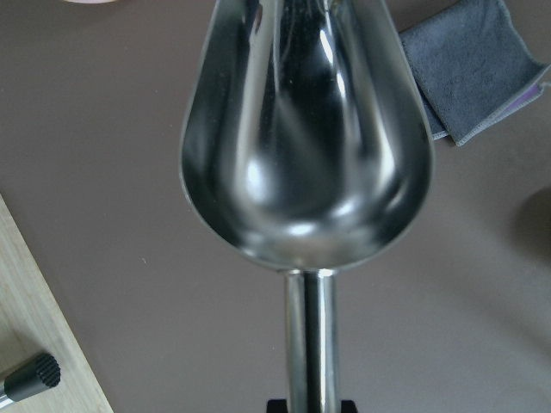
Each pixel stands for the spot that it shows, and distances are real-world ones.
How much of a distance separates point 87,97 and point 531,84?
17.70 inches

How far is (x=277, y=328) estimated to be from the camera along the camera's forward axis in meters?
0.403

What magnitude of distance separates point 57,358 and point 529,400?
0.483 meters

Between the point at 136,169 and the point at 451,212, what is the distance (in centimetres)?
32.4

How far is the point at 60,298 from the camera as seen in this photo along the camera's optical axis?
387 mm

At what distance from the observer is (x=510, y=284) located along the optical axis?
1.382 ft

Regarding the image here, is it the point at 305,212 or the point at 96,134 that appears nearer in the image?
the point at 305,212

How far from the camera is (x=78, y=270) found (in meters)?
0.388

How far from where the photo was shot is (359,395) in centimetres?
41.0

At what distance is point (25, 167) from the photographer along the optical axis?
38.4 cm

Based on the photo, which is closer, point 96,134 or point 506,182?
point 96,134

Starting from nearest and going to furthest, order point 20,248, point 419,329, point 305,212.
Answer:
1. point 305,212
2. point 20,248
3. point 419,329

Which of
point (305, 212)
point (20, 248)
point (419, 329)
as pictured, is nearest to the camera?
point (305, 212)

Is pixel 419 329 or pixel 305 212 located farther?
pixel 419 329

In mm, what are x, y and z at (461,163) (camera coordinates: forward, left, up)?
(416, -194, 43)

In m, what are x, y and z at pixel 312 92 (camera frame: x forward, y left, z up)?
(0.122, -0.011, 0.035)

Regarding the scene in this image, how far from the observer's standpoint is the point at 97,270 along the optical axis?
0.390m

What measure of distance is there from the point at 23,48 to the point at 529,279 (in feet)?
1.854

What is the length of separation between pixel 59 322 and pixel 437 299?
14.80 inches

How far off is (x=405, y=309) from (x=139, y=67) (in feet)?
1.194

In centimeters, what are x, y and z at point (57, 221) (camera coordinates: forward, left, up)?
(38.6, 21.3, -1.6)

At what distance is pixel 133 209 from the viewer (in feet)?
1.285

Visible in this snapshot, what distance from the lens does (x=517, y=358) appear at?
1.387 feet
